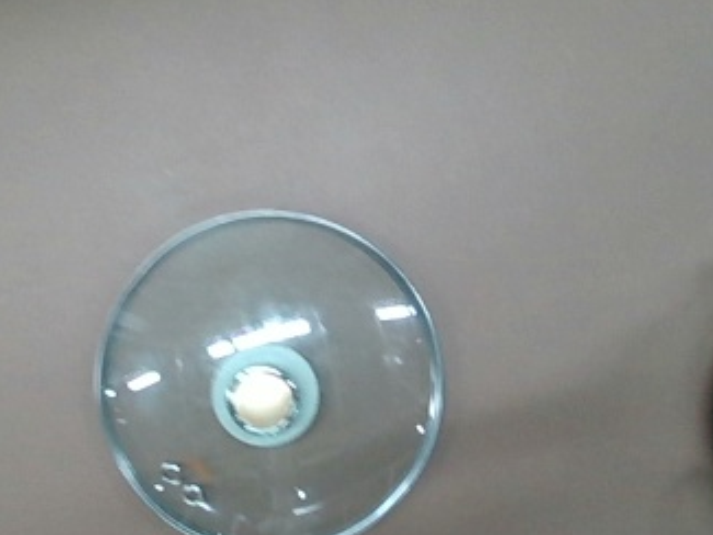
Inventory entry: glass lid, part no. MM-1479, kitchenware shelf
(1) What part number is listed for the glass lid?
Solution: MM-1479
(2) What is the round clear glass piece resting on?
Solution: It is resting on a plain greyish-brown surface.
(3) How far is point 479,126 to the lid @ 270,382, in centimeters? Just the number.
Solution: 22
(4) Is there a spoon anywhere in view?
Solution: No, there is no spoon in view.
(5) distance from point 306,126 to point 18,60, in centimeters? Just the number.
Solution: 20
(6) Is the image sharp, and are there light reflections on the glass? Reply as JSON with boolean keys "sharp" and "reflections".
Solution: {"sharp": false, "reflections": true}
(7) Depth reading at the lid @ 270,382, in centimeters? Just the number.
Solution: 56
